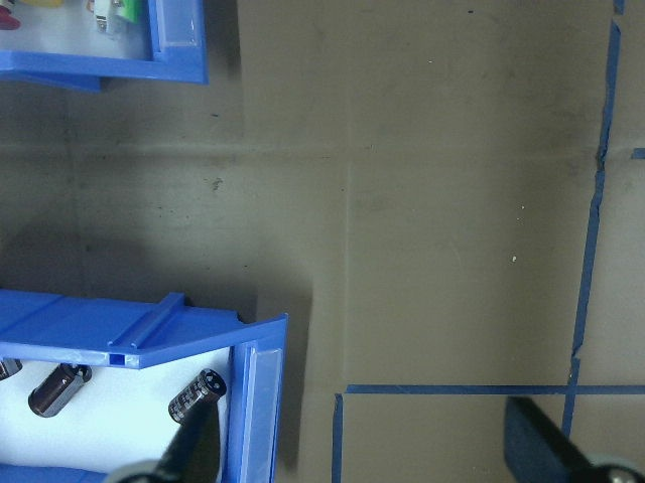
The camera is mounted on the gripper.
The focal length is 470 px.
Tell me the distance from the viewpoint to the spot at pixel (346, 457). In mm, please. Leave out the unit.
494

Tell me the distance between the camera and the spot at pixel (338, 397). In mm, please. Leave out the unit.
478

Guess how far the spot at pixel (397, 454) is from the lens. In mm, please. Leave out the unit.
493

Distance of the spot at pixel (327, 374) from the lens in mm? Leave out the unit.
472

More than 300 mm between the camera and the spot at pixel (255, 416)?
Yep

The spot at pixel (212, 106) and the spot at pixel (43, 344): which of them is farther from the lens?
spot at pixel (212, 106)

